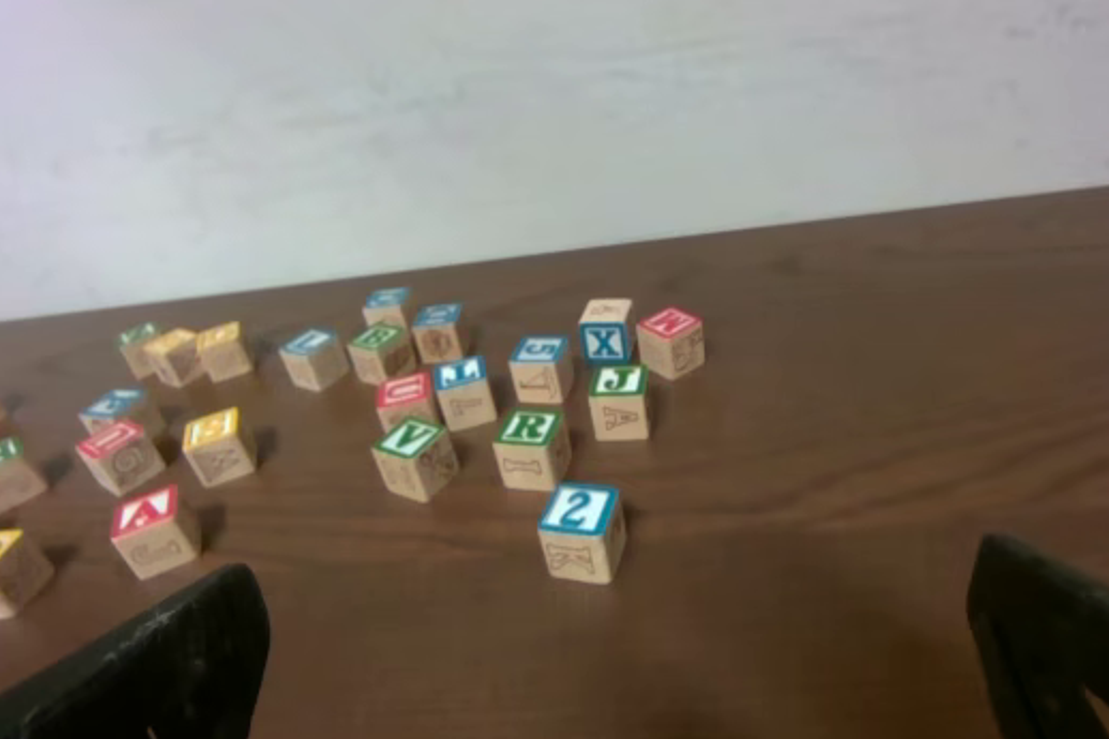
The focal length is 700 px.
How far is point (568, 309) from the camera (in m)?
0.527
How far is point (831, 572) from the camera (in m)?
0.291
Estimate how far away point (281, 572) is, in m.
0.337
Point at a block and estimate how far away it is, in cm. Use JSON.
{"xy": [585, 513], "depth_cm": 29.9}
